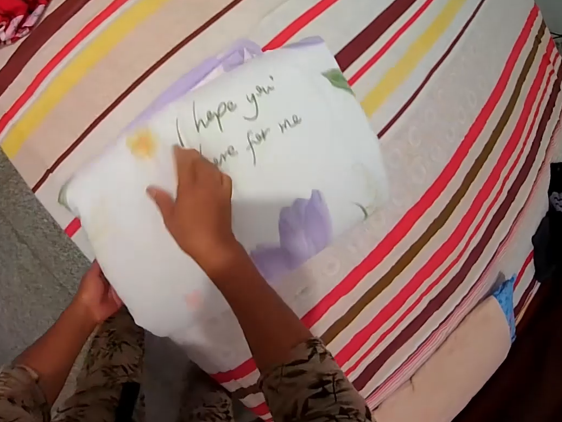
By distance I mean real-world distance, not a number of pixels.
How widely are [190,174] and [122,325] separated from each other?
1.642 feet

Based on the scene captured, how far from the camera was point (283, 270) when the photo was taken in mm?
564

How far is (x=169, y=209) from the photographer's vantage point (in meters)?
0.400

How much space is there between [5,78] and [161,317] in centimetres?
55.3

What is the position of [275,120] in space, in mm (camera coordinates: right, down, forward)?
(-6, -130, 476)

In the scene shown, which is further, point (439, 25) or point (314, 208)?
point (439, 25)

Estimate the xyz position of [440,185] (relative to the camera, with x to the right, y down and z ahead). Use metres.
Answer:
(0.408, -0.049, 0.772)

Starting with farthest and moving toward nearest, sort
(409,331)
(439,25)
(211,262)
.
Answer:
(409,331)
(439,25)
(211,262)

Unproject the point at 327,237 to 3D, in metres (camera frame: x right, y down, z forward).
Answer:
(0.079, 0.045, 0.564)

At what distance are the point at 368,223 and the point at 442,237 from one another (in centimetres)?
25.0

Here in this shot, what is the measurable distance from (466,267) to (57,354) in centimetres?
97.9

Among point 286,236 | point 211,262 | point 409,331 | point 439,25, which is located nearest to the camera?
point 211,262

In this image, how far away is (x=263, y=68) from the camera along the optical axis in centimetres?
47.2

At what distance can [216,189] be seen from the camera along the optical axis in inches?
16.72

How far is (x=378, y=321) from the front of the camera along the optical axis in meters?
0.797

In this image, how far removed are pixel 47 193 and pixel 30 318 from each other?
31.10 inches

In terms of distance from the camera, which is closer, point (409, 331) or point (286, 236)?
point (286, 236)

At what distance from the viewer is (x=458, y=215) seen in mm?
806

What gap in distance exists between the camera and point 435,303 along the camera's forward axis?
2.763 ft

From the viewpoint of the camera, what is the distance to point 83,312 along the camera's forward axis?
1.415 ft

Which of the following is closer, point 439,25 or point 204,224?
point 204,224

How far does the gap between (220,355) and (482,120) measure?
0.881 m

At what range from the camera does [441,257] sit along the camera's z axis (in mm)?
809
